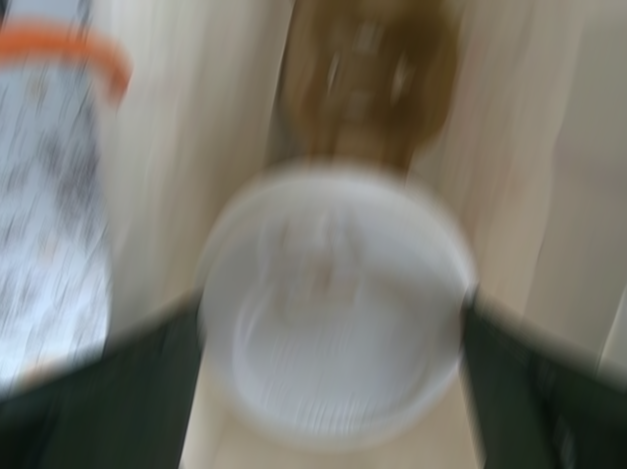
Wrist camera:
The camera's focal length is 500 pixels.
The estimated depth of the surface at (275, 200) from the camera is 14 cm.
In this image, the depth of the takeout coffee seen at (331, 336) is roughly 15 cm.
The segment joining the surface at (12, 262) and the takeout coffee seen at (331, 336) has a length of 25 cm.
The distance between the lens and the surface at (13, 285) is 31 cm.
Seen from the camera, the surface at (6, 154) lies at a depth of 29 cm.
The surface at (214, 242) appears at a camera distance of 14 cm.
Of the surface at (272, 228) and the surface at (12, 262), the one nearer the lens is the surface at (272, 228).
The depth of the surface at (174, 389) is 12 cm.
